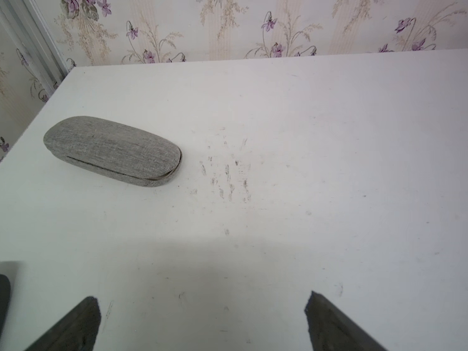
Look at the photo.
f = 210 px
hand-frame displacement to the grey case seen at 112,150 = 3.8 inches left, 0.7 inches up, 6.1 inches forward
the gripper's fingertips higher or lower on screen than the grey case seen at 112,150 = lower
